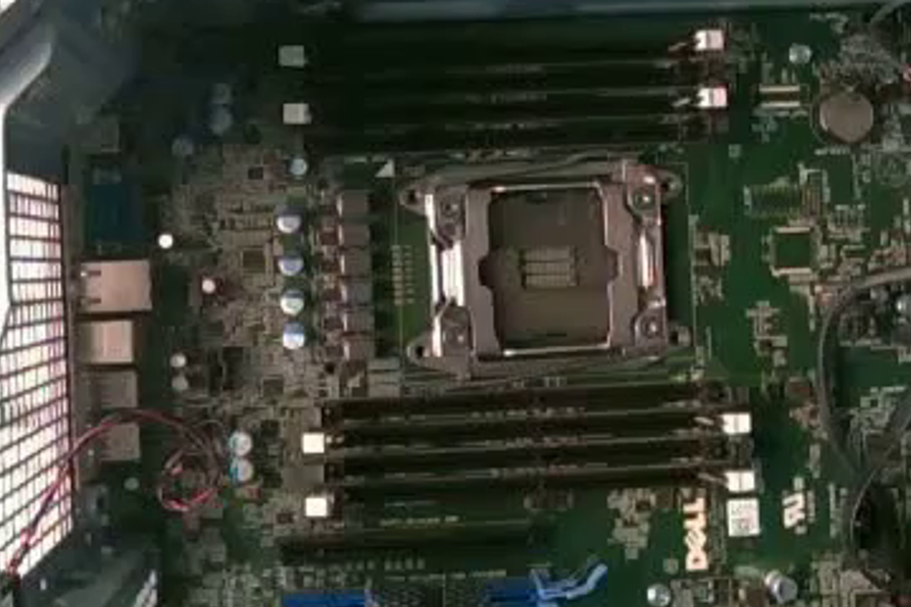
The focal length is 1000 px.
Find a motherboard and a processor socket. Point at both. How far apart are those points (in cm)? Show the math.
Motherboard: pixel (482, 287), depth ≈ 35.3 cm
Processor socket: pixel (545, 251), depth ≈ 36.0 cm
Offset across the image ≈ 2.7 cm
Depth offset = 36.0 - 35.3 = 0.7 cm
Straight-line distance = sqrt(offset across the image^2 + depth offset^2) = sqrt(2.7^2 + 0.7^2) = 2.8 cm
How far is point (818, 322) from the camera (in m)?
0.365
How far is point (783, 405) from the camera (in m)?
0.364
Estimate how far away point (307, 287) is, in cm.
35.9
